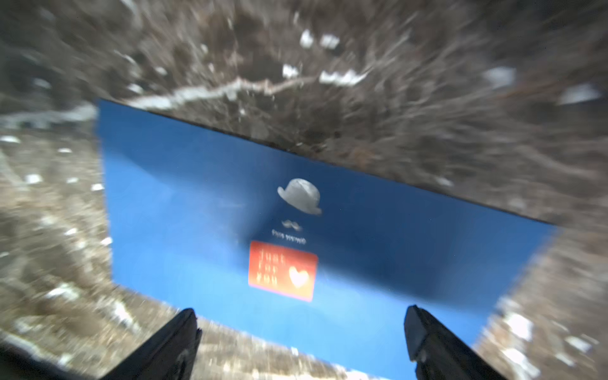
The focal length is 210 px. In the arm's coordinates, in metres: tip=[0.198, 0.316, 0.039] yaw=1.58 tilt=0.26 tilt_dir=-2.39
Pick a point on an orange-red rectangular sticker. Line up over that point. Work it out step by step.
Orange-red rectangular sticker: pixel (281, 267)
Going straight down, the gripper lands at: (309, 281)
Error right in the image ≈ -0.015 m
Error up in the image ≈ 0.006 m
Image right, in the arm's axes = (cos(yaw), sin(yaw)) = (cos(1.58), sin(1.58)) = (-0.009, 1.000)
Image up, in the arm's axes = (-sin(yaw), cos(yaw)) = (-1.000, -0.009)
Move = error right × image right + error up × image up = -0.015 × (-0.009, 1.000) + 0.006 × (-1.000, -0.009) = (-0.006, -0.015) m
Goal = tip + move = (0.198, 0.316) + (-0.006, -0.015) = (0.192, 0.301) m
Length of the move = √((-0.006)² + (-0.015)²) = 0.016 m
Lined up to begin with (within 0.02 m)? 0.016 < 0.02, so yes
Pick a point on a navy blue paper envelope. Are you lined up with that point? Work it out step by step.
Navy blue paper envelope: pixel (207, 195)
Going straight down, the gripper lands at: (309, 281)
Error right in the image ≈ -0.055 m
Error up in the image ≈ 0.043 m
Image right, in the arm's axes = (cos(yaw), sin(yaw)) = (cos(1.58), sin(1.58)) = (-0.009, 1.000)
Image up, in the arm's axes = (-sin(yaw), cos(yaw)) = (-1.000, -0.009)
Move = error right × image right + error up × image up = -0.055 × (-0.009, 1.000) + 0.043 × (-1.000, -0.009) = (-0.043, -0.055) m
Goal = tip + move = (0.198, 0.316) + (-0.043, -0.055) = (0.155, 0.261) m
Length of the move = √((-0.043)² + (-0.055)²) = 0.070 m
Lined up (within 0.02 m)? 0.070 ≥ 0.02, so no
